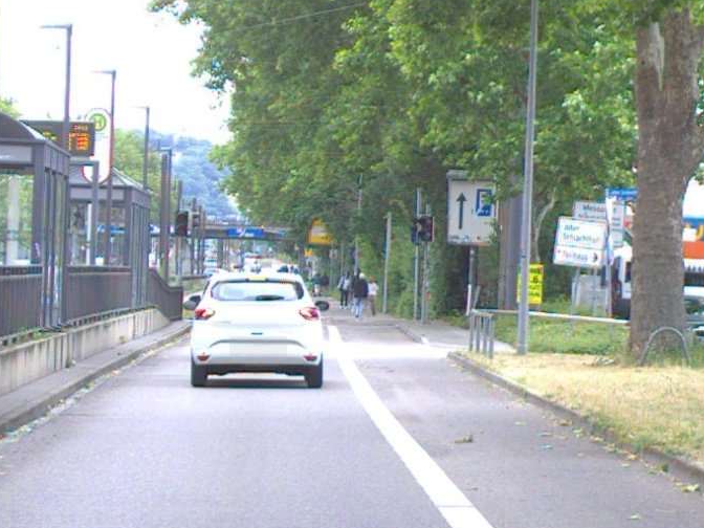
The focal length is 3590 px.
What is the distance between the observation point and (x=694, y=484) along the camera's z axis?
26.5 meters

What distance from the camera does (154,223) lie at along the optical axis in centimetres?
7266

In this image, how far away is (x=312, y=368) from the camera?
46.9 m

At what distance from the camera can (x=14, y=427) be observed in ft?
105
